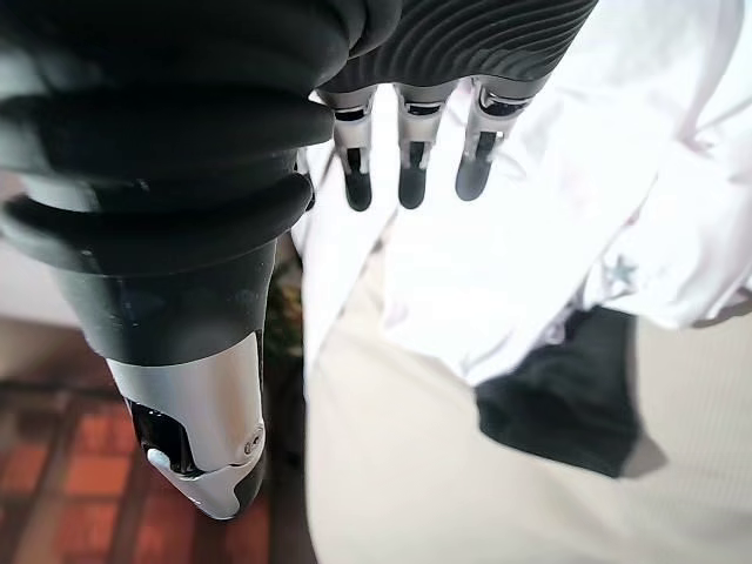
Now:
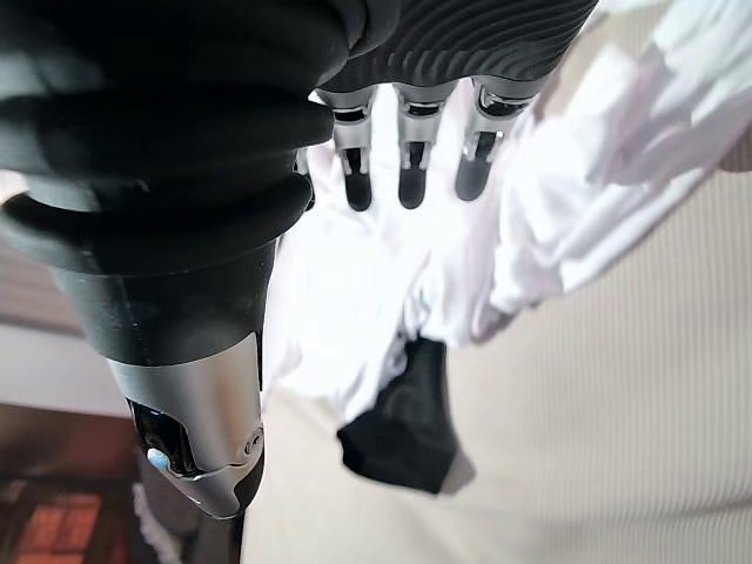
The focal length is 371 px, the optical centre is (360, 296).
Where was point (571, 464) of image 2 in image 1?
out of view
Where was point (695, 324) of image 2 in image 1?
out of view
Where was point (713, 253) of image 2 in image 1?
out of view
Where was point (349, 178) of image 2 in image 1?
on the gripper
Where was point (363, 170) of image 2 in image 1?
on the gripper
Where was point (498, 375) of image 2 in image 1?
[718, 362]
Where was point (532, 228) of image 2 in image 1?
out of view
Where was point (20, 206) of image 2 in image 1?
on the gripper
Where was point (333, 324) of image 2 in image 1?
[465, 282]
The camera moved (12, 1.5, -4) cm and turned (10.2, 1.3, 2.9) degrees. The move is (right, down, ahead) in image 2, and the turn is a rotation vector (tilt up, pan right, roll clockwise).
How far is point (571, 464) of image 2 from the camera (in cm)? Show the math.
In image 1: out of view, so can't triangulate
Depth by eye ≈ 23.7 cm
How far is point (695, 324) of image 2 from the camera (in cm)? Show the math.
In image 1: out of view, so can't triangulate
Depth by eye ≈ 18.9 cm
